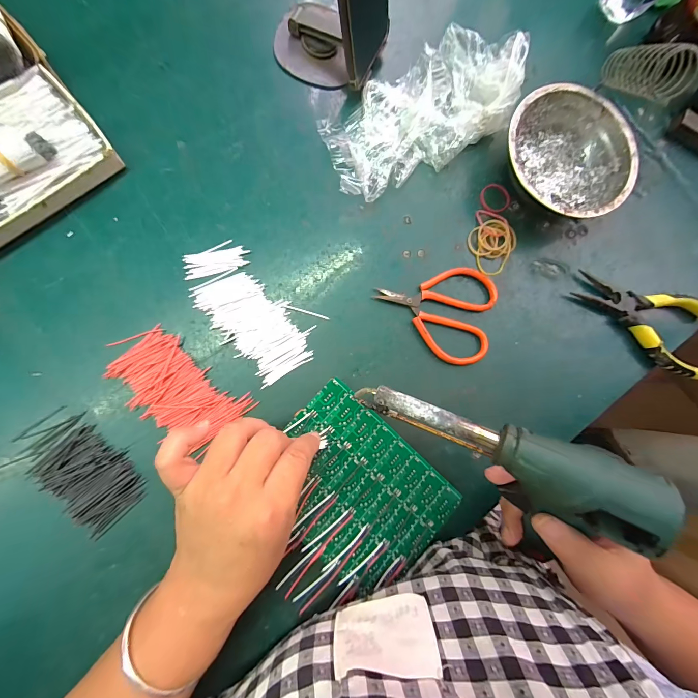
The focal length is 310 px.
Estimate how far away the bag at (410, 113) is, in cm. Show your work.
Endpoints: (337, 173), (529, 36)
Physical size ≈ 22.0 cm
Size in the image = √((529 - 337)² + (173 - 36)²) = 236 px
Distance from the camera = focal length · physical size / size in the image = 310 · 22.0 / 236 = 28.9 cm
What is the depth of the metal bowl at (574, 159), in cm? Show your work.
Endpoints: (571, 82), (572, 219)
Physical size ≈ 13.3 cm
Size in the image = √((572 - 571)² + (219 - 82)²) = 137 px
Distance from the camera = focal length · physical size / size in the image = 310 · 13.3 / 137 = 30.1 cm
